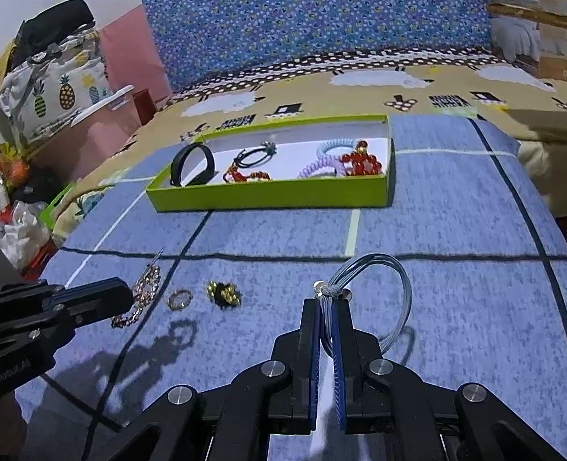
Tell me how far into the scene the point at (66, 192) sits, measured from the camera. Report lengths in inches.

About 37.3 inches.

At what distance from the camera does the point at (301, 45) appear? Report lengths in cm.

About 123.1 centimeters.

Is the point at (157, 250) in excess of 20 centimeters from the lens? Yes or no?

Yes.

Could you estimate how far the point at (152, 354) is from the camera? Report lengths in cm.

About 19.6 centimeters.

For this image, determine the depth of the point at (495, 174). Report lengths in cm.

About 25.1 centimeters.

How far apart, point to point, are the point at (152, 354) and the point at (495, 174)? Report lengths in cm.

About 35.5 centimeters.

